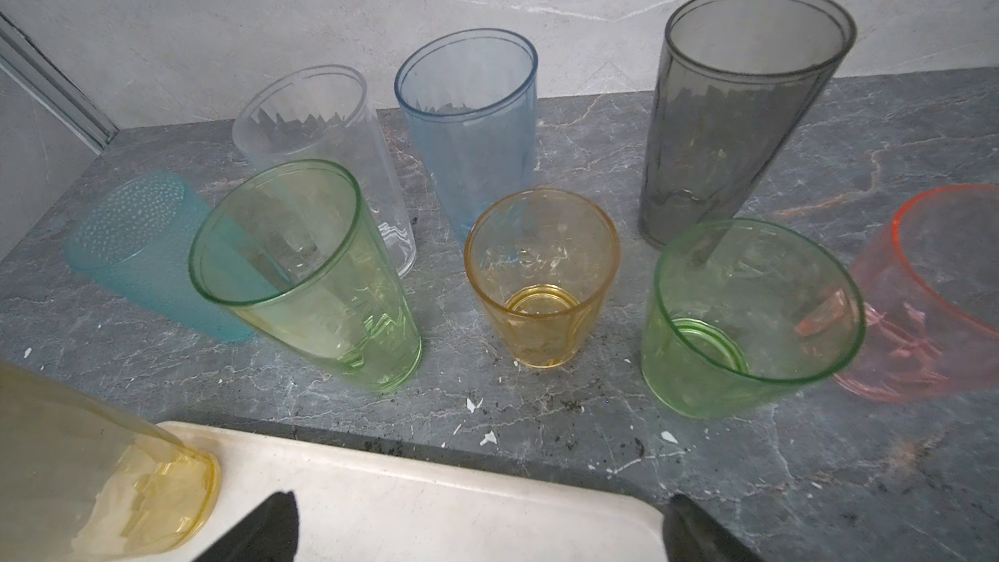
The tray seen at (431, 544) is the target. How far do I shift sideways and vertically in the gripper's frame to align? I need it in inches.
Left by 1.2 inches / down by 5.1 inches
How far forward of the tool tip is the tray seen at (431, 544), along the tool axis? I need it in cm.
About 7.2 centimeters
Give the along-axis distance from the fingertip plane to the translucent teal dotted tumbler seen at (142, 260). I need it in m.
About 0.145 meters
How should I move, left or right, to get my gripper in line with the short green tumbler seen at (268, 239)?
Left
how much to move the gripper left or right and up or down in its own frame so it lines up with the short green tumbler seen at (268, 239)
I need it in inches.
Left by 4.7 inches / up by 0.9 inches
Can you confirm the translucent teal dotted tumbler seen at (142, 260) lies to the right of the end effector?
No
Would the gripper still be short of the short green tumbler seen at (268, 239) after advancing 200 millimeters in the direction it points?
No
